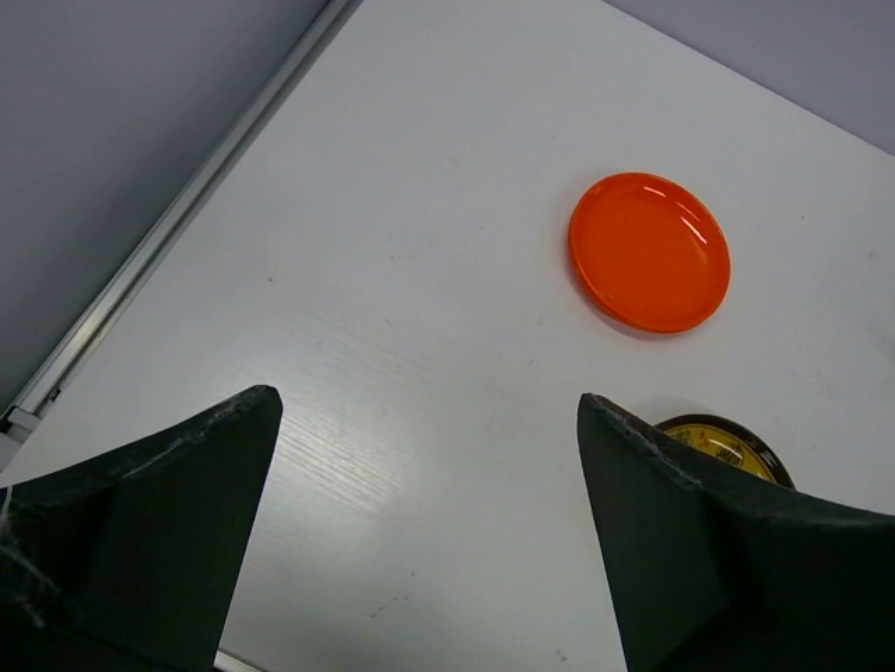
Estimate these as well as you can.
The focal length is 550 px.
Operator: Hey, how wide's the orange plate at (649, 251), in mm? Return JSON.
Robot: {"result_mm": 152}
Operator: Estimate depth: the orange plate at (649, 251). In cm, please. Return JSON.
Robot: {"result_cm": 48.8}
